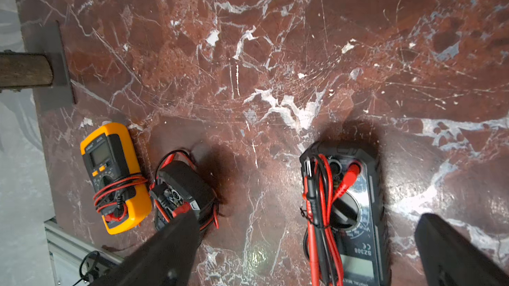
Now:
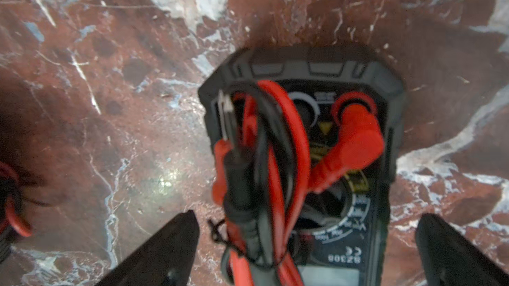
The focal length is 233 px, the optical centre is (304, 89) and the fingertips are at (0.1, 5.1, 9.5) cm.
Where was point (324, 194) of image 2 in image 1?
[348, 208]
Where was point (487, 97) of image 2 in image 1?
[435, 168]
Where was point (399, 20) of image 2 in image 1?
[381, 130]
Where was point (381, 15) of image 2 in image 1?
[373, 128]
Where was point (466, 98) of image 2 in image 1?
[425, 169]
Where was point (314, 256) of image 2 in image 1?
[348, 248]
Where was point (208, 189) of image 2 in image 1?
[298, 213]
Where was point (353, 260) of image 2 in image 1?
[367, 253]
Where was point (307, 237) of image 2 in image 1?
[343, 233]
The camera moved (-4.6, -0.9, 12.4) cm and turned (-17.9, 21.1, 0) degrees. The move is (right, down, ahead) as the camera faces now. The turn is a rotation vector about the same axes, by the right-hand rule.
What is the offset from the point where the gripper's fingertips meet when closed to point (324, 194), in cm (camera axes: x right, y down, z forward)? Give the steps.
Same point in image 1: (348, 208)
Lens distortion: small, but non-square pixels can throw off triangulation
Depth by eye ≈ 8.5 cm
Right of the camera ≈ 0.7 cm
Down from the camera ≈ 3.6 cm
From the fingertips = (right, down, depth) − fingertips = (0.7, 3.6, 8.5) − (0.1, 5.1, 9.5) = (0.6, -1.5, -1.0) cm
If I closed now, would that point be between the fingertips? maybe
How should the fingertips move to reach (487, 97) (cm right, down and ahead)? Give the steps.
Same point in image 1: (435, 168)
Lens distortion: small
With the camera's turn undone = (435, 168) rotated by (17.9, -21.1, 0) degrees = (334, 87)
Disparity in x = 334 − 487 = -153 px
Pixels from centre = 334 − 304 = 30 px
Depth = (focal length × move right − pixels from centre × move ahead) / disparity = (233 × (-4.6) − 30 × 12.4) / (-153) = (-1071.8 − 372) / (-153) = -1443.8 / (-153) = 9.4 cm
Right of the camera = (x − centre x) × depth / focal length = (487 − 304) × 9.4 / 233 = 7.4 cm
Down from the camera = (y − centre y) × depth / focal length = (97 − 89) × 9.4 / 233 = 0.3 cm
From the fingertips = (right, down, depth) − fingertips = (7.4, 0.3, 9.4) − (0.1, 5.1, 9.5) = (7.3, -4.8, -0.1) cm
If I closed now, would that point be between the fingertips? no
